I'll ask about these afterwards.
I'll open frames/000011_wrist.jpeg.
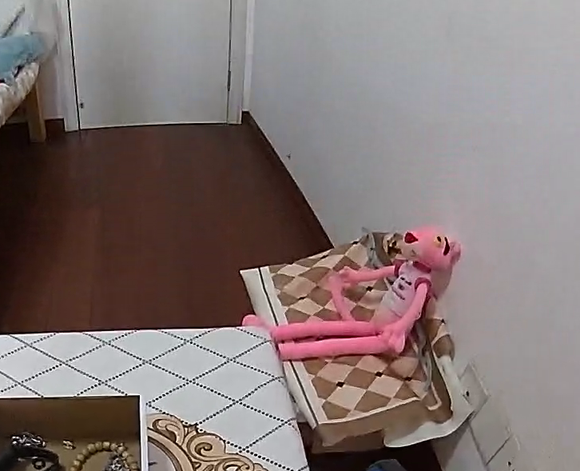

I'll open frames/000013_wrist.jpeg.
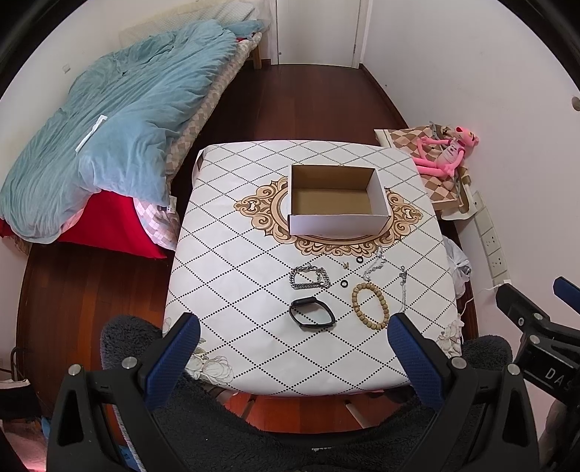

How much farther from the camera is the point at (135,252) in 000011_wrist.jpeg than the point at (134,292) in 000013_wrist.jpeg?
28.4 inches
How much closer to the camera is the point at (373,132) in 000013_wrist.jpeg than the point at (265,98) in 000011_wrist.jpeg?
37.6 inches
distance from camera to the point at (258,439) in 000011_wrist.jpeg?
roughly 20.2 inches
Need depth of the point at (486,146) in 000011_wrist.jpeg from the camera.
roughly 32.7 inches
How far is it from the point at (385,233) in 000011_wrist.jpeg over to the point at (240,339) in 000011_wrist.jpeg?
roughly 24.6 inches
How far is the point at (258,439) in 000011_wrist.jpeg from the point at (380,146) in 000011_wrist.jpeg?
roughly 35.1 inches
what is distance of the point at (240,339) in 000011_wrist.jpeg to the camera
roughly 25.3 inches
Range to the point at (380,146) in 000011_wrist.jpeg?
roughly 48.6 inches
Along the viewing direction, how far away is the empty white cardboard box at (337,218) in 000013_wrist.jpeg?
roughly 15.1 inches
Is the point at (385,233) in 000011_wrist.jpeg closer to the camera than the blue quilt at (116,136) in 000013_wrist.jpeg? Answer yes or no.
no
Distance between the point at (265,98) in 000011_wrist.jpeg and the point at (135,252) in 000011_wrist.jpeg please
roughly 42.8 inches
